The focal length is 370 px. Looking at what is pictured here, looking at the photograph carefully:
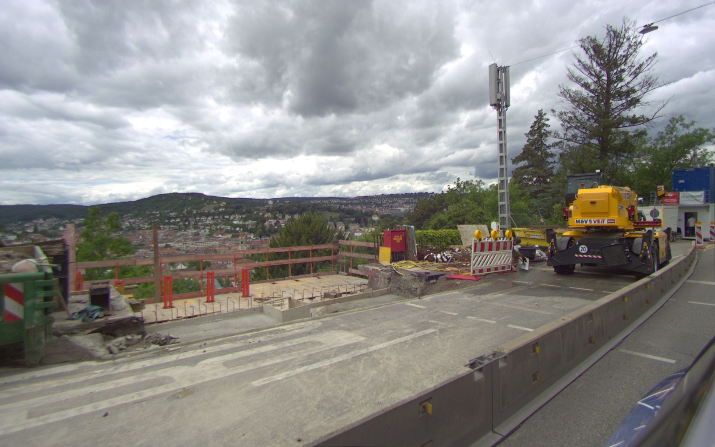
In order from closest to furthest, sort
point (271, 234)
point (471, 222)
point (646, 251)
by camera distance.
point (646, 251)
point (471, 222)
point (271, 234)

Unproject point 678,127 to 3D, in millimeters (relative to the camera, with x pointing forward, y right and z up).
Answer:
(34801, 30648, 8337)

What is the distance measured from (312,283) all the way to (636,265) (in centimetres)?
905

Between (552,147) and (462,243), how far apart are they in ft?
87.9

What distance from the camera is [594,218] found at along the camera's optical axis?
953 cm

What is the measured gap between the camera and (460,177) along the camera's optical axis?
53993mm

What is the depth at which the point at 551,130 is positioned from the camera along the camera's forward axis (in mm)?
33449

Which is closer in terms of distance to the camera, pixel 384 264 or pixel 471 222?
pixel 384 264

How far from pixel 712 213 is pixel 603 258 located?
29488mm

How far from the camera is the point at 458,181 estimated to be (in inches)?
2115

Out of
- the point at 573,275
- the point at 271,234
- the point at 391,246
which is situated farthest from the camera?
the point at 271,234

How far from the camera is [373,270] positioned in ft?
37.8

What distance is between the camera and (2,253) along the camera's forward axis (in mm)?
4511

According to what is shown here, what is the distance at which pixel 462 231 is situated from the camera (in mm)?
15733

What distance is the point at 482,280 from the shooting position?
9.58 m

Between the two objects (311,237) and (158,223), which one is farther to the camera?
(311,237)

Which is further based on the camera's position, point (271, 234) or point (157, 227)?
point (271, 234)

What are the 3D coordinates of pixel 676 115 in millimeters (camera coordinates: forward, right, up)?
(34534, 30228, 9298)

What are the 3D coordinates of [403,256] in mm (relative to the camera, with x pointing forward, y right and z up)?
(13048, 1783, -1252)

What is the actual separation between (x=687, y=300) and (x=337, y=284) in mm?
8695

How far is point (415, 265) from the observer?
1149 cm

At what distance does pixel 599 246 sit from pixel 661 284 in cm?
321

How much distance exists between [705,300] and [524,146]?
27.1 meters
